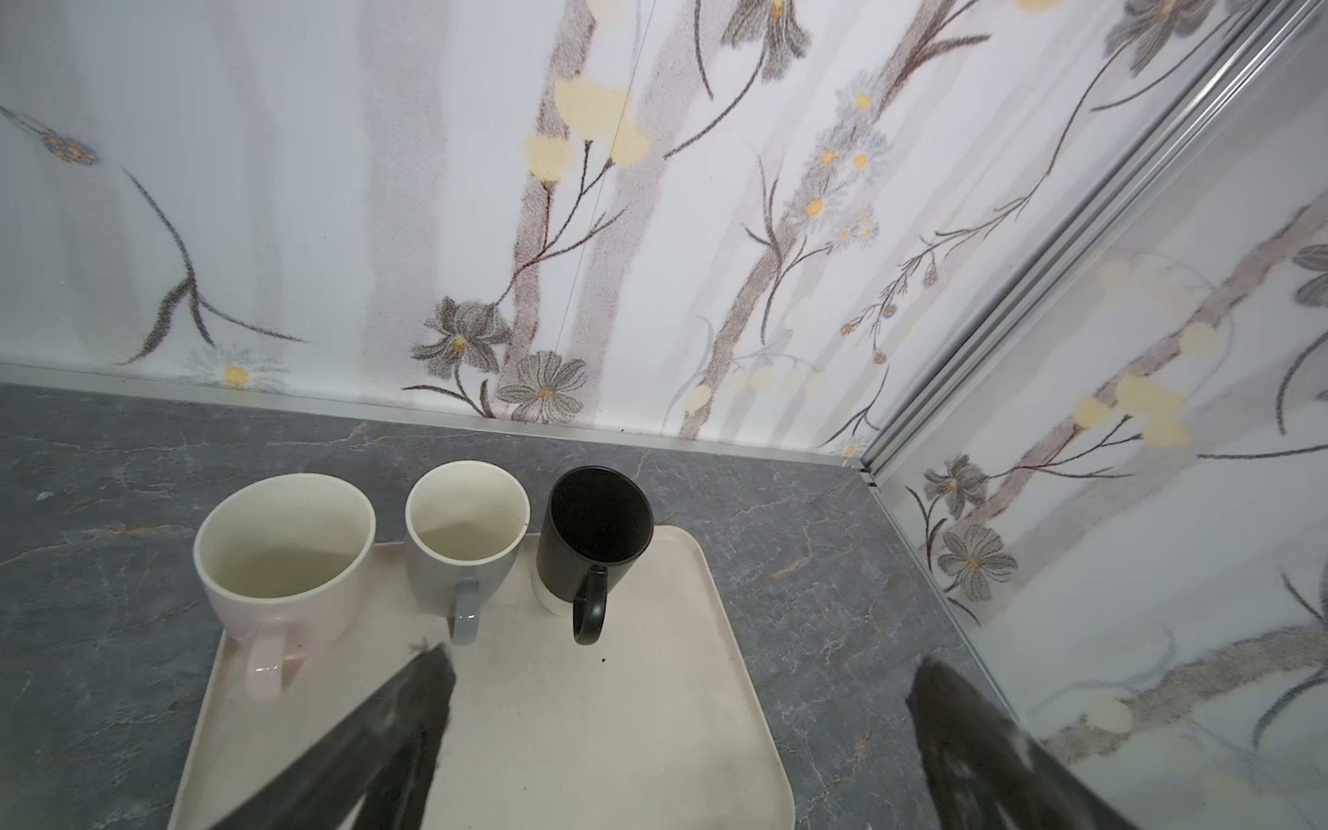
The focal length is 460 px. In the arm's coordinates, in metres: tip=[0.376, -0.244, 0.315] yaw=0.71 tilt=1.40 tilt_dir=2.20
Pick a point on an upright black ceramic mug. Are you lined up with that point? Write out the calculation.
Upright black ceramic mug: pixel (593, 530)
Where the gripper would land, going straight down: below the image
Error right in the image ≈ 0.033 m
Error up in the image ≈ 0.217 m
Image right, in the arm's axes = (cos(yaw), sin(yaw)) = (cos(0.71), sin(0.71)) = (0.758, 0.652)
Image up, in the arm's axes = (-sin(yaw), cos(yaw)) = (-0.652, 0.758)
Move = error right × image right + error up × image up = 0.033 × (0.758, 0.652) + 0.217 × (-0.652, 0.758) = (-0.116, 0.186) m
Target = tip + move = (0.376, -0.244) + (-0.116, 0.186) = (0.260, -0.058) m
Distance to move = √((-0.116)² + 0.186²) = 0.219 m
Lined up (within 0.02 m)? 0.219 ≥ 0.02, so no
